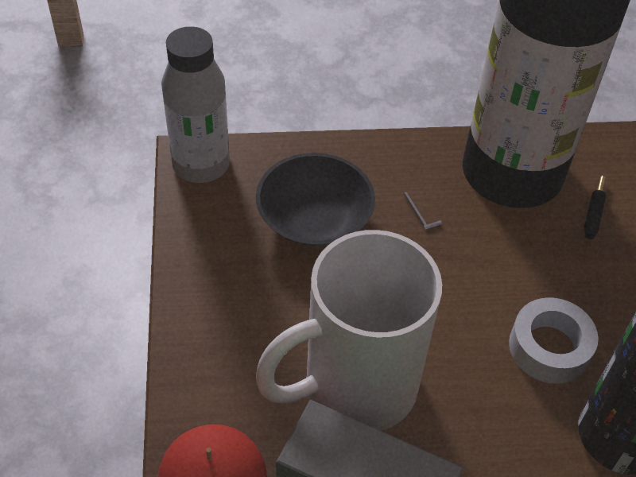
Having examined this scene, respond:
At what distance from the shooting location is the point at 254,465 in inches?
19.79

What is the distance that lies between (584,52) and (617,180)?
0.531ft

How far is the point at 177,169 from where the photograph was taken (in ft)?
2.234

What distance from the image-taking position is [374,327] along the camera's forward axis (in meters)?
0.596

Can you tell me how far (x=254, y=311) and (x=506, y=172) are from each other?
199 millimetres

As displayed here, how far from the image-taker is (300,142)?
0.711 m

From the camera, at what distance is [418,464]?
1.598ft

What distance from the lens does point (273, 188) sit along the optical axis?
66.5 centimetres

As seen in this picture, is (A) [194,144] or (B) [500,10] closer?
(B) [500,10]

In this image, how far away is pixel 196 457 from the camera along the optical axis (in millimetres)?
495

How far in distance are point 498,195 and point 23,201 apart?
46.04 inches

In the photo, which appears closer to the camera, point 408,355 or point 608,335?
point 408,355

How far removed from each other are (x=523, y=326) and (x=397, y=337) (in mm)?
142

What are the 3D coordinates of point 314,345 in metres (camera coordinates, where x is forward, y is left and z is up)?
(0.526, 0.002, -0.060)

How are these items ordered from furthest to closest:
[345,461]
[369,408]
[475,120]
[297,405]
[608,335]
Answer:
1. [475,120]
2. [608,335]
3. [297,405]
4. [369,408]
5. [345,461]

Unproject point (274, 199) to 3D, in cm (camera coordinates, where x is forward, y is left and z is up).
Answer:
(66.4, 3.1, 2.7)

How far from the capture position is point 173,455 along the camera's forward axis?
501 mm

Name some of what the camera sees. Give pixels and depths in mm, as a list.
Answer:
- plug (595, 211): 666 mm
